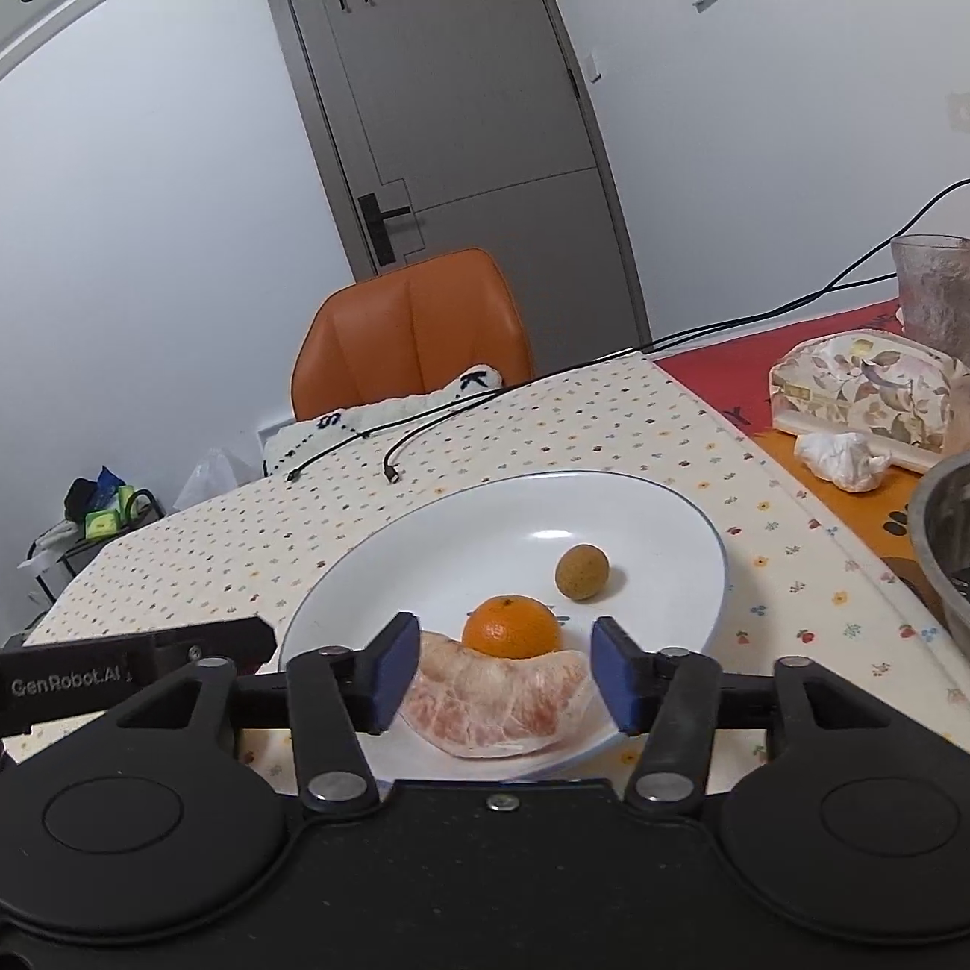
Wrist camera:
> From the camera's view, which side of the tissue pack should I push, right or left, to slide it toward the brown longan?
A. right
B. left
A
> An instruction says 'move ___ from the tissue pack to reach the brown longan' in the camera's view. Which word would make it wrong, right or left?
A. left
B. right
B
